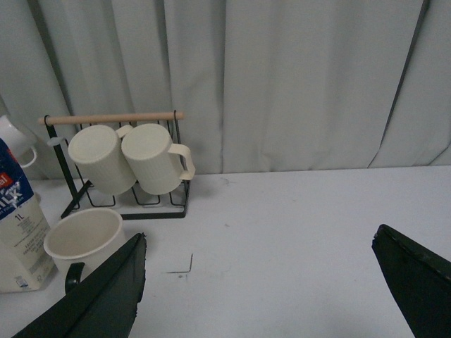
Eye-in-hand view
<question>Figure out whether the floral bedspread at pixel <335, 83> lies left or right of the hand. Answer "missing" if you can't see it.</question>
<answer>missing</answer>
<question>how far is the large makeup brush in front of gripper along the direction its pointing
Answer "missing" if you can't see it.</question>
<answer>missing</answer>
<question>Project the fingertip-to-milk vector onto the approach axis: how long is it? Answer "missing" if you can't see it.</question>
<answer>approximately 174 mm</answer>
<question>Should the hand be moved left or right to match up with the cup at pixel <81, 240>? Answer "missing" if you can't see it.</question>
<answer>left</answer>
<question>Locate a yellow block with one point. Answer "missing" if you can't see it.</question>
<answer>missing</answer>
